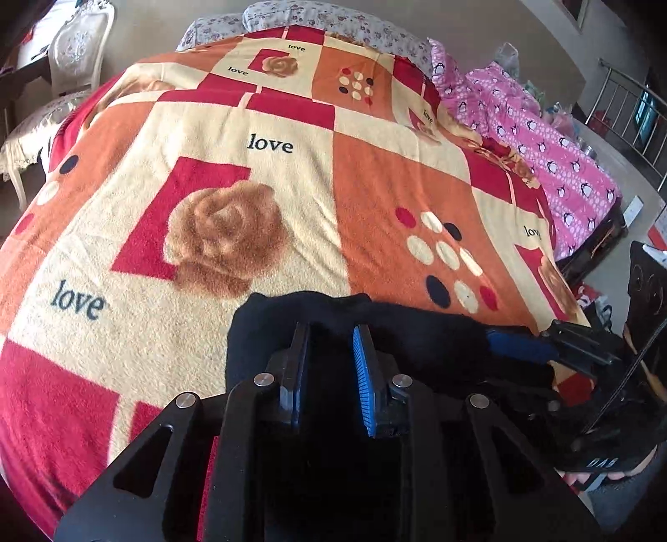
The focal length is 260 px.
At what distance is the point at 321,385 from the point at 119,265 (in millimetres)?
162

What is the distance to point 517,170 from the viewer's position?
82.0 centimetres

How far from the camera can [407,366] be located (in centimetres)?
12.8

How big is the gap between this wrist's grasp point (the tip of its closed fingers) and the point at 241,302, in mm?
64

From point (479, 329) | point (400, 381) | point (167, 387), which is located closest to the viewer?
point (400, 381)

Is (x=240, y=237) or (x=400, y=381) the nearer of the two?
(x=400, y=381)

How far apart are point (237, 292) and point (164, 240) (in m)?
0.077

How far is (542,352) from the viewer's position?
0.122 m

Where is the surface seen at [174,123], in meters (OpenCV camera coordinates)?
(-0.192, -0.185, 0.235)

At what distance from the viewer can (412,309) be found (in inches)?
6.10

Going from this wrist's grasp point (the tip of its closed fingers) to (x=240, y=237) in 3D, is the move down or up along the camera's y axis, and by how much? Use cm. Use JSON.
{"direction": "up", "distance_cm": 6.2}

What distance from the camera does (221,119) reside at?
257 millimetres

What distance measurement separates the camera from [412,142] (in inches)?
13.56

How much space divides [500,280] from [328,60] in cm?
76.0

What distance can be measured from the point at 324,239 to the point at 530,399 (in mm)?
191

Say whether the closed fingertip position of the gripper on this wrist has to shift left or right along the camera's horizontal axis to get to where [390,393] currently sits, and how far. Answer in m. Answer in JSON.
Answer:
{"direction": "right", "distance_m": 0.020}

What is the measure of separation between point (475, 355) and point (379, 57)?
36.80 inches

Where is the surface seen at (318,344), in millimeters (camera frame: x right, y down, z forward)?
(-6, 35, 124)

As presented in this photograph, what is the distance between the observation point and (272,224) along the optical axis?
209 mm

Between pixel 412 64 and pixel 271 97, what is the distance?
2.577 feet

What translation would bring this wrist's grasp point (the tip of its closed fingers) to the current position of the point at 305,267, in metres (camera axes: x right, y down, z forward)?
(-0.018, -0.039, 0.060)

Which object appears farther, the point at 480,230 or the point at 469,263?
the point at 480,230

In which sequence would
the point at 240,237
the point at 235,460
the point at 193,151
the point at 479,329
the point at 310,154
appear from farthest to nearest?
the point at 310,154 → the point at 193,151 → the point at 240,237 → the point at 479,329 → the point at 235,460

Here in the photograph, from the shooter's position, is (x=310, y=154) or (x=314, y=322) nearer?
(x=314, y=322)

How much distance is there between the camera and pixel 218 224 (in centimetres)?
19.0

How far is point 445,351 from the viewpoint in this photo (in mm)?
132

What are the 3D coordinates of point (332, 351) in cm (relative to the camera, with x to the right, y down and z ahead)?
(0.1, 3.9, 12.3)
